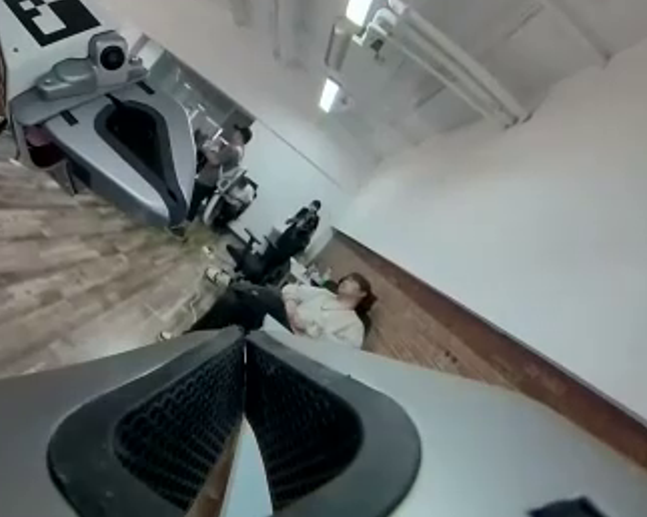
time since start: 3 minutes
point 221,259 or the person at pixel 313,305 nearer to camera person at pixel 313,305
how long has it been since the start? it's been 3 minutes since the start.
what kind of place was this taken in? it's a large indoor room with white walls and a wood-look floor.
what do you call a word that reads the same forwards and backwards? it's called a palindrome.
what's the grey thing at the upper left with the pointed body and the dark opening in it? it looks like a robotic gripper device with a small camera mounted on it.
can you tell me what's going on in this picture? it's a tilted, wide-angle indoor view past a gripper's dark textured fingers, with another grey device at the upper left, someone in a light top sitting nearby and other people further back.
